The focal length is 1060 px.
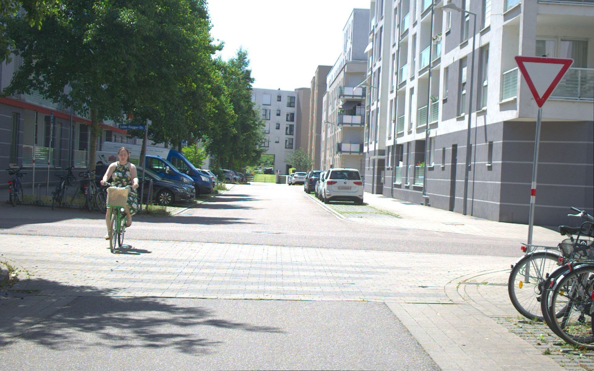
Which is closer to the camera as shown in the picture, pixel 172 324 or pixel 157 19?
pixel 172 324

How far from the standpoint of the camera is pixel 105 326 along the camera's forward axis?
9990mm

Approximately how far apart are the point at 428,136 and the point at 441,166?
545 cm

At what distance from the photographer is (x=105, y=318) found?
34.5 feet

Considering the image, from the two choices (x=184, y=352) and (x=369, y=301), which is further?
(x=369, y=301)

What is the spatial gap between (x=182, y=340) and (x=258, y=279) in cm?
523

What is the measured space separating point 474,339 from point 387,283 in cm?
492

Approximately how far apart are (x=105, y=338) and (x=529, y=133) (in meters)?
24.8

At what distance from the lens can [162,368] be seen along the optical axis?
8050 millimetres

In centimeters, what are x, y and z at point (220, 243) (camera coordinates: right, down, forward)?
(-144, 118, 2053)

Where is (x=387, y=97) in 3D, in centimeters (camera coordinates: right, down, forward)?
(630, -565, 7190)

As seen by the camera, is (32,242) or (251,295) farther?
(32,242)

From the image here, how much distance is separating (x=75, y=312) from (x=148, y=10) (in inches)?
946

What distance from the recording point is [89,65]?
32942 millimetres

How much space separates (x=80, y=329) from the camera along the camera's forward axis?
9882mm

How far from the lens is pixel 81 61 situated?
32.9m

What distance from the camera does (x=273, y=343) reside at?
367 inches

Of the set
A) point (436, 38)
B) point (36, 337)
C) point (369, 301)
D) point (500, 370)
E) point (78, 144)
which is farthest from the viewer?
point (78, 144)

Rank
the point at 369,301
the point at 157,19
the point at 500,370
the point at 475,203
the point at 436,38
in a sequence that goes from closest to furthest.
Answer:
the point at 500,370, the point at 369,301, the point at 157,19, the point at 475,203, the point at 436,38

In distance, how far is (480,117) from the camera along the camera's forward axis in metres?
37.9

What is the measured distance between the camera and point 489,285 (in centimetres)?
1487

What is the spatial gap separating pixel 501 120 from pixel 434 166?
14.2m

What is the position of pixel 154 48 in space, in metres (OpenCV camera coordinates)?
(-4.49, -4.23, 33.87)
